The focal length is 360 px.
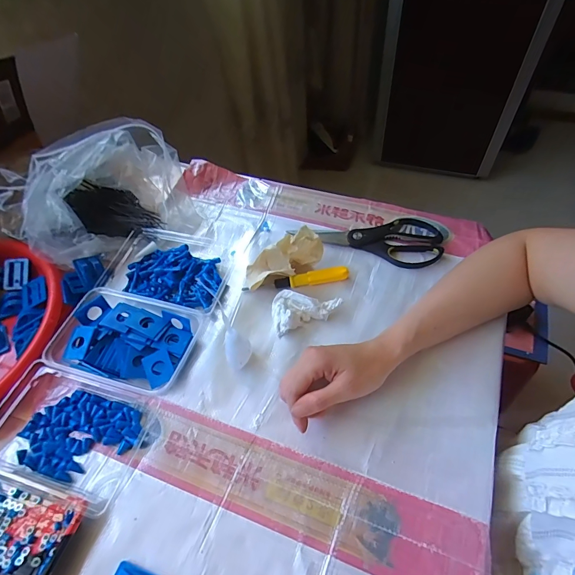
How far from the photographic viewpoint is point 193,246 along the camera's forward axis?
0.538m

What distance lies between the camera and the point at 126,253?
0.541 meters

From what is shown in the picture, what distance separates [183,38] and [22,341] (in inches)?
45.39

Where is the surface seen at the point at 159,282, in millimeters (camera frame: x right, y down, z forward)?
(-177, -5, 507)

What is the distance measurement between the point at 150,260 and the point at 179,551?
1.205 ft

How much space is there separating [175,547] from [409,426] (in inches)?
10.28

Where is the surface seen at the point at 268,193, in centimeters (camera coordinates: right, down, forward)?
(-3.1, -15.6, 61.6)

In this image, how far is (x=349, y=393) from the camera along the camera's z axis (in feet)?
1.145

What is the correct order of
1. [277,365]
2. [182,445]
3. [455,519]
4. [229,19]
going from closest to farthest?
[455,519], [182,445], [277,365], [229,19]

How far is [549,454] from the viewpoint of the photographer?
1.001 feet

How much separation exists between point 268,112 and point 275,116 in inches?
1.67

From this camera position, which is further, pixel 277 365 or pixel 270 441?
pixel 277 365

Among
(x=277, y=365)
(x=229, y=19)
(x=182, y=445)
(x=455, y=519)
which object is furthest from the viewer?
(x=229, y=19)

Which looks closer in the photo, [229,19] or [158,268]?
[158,268]

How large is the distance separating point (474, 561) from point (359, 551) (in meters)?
0.102

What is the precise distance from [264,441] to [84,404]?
215 millimetres

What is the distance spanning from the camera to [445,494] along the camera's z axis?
331 mm

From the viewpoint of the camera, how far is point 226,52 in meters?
1.271

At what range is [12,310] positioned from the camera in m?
0.505

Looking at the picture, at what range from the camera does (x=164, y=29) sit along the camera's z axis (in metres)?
1.181

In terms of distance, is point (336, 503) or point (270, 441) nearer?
point (336, 503)

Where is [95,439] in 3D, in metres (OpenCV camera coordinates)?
(-0.211, 0.169, 0.394)

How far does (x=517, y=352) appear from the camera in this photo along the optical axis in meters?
0.726
